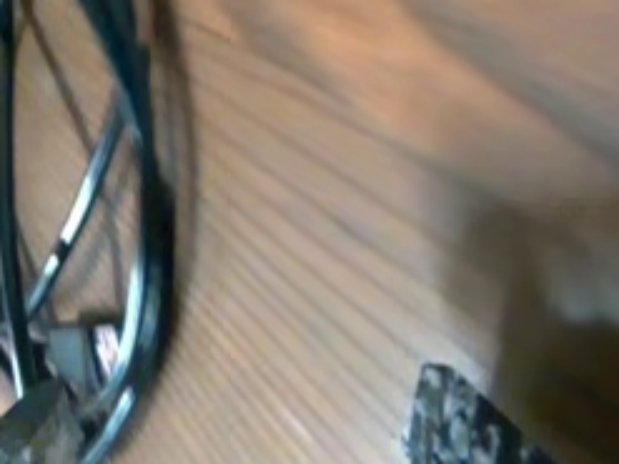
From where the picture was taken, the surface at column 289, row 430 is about 6 inches away.
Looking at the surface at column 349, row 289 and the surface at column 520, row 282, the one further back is the surface at column 349, row 289.
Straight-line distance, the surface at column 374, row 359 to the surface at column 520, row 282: 1 inch.
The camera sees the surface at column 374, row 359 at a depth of 5 inches.
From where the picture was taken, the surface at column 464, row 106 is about 4 inches away.
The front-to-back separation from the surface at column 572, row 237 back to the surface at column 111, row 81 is 3 inches.
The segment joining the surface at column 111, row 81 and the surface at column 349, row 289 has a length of 3 inches.
